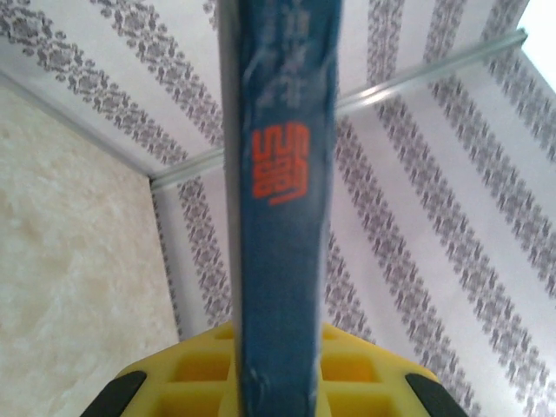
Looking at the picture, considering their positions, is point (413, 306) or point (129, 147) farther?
point (129, 147)

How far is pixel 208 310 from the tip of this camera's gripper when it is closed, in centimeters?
73.1

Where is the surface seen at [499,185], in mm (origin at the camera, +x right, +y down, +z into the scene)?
(478, -55, 713)

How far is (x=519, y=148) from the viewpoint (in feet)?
2.372

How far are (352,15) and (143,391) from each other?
70.4 centimetres

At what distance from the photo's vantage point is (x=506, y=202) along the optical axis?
70.0cm

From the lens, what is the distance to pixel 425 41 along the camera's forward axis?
73.5 centimetres

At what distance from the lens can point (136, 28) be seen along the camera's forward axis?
0.519 metres

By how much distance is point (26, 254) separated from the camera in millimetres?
422

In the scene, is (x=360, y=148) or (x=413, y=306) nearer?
(x=413, y=306)

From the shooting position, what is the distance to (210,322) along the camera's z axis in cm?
77.5

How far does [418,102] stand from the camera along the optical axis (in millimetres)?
807

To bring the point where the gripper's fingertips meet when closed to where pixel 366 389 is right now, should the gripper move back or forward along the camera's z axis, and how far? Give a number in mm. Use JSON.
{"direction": "back", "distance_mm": 35}

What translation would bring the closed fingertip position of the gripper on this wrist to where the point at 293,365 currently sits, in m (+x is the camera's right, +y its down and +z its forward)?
(0.002, -0.011, -0.042)

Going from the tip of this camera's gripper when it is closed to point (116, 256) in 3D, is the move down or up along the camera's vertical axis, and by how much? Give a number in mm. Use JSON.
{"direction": "down", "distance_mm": 46}

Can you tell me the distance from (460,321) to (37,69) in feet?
2.837

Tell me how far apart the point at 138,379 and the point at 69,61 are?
2.023 feet

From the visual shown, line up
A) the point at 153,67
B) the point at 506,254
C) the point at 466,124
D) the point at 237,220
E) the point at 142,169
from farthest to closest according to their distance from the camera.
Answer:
the point at 142,169 > the point at 466,124 > the point at 506,254 > the point at 153,67 > the point at 237,220

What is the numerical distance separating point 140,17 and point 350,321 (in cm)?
66.1

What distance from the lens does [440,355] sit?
2.143 feet

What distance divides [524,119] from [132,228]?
0.864 metres

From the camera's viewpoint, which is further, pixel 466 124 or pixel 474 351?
pixel 466 124

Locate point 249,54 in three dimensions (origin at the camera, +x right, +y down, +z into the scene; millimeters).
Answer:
(-3, -20, 43)

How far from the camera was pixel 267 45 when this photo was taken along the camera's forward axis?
0.042m

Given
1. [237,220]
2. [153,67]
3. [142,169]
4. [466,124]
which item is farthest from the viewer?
[142,169]

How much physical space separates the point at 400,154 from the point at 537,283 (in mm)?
369

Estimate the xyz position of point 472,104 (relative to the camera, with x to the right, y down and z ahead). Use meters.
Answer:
(0.458, -0.244, 0.775)
